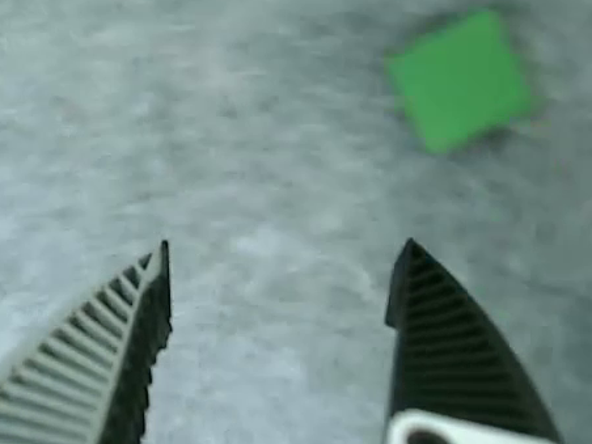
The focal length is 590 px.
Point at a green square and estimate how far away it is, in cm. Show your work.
Location: (460, 81)
Opposite edges: (405, 106), (515, 58)
Span in pixels = √((515 - 405)² + (106 - 58)²) = 120 px
Physical span ≈ 3.7 cm
Depth = focal length × physical span / span in pixels = 590 × 3.7 / 120 = 18.2 cm
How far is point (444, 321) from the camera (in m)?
0.100
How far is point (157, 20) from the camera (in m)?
0.203
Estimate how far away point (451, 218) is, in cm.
20.5
